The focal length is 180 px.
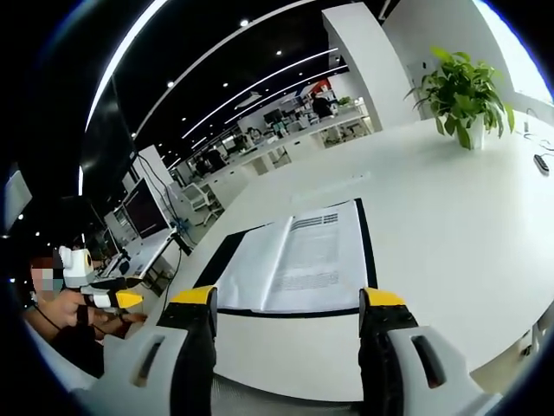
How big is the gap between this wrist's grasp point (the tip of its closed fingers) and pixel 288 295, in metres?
0.20

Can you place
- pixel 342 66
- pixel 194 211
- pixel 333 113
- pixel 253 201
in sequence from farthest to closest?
pixel 342 66
pixel 333 113
pixel 194 211
pixel 253 201

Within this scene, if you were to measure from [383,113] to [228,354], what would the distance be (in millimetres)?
3033

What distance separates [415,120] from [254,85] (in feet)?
14.37

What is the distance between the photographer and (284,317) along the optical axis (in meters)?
0.27

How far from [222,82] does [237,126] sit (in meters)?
2.05

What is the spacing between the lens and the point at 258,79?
415.8 centimetres

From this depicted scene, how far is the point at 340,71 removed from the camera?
5.09 meters

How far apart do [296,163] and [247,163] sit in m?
1.95

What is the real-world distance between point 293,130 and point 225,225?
153.54 inches

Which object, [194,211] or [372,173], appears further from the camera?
[194,211]

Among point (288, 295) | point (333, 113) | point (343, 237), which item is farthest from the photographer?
point (333, 113)

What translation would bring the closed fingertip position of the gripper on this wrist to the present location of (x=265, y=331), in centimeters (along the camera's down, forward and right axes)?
(14.2, 13.7, -3.7)

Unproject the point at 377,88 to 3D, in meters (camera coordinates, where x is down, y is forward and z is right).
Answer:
(-1.805, 1.973, 1.369)

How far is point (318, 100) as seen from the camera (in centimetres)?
400.2

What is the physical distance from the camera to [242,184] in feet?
9.14

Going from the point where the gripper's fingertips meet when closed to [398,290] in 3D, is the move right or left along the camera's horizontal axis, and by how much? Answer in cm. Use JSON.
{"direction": "right", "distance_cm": 16.5}

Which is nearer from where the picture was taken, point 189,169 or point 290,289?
point 290,289

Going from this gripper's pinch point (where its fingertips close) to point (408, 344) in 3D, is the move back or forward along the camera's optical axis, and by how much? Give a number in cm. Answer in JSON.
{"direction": "back", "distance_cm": 6.6}

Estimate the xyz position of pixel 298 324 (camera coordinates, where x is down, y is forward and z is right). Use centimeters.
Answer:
(17.9, 25.1, 2.2)

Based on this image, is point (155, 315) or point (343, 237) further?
point (155, 315)

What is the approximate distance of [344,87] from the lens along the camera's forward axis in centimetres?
540.2

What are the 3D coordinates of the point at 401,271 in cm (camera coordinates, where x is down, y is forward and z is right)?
(9.5, 23.7, 18.6)

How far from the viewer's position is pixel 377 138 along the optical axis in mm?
860

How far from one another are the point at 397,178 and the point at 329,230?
10.74 inches

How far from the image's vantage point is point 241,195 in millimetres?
1082

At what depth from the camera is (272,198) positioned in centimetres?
78.1
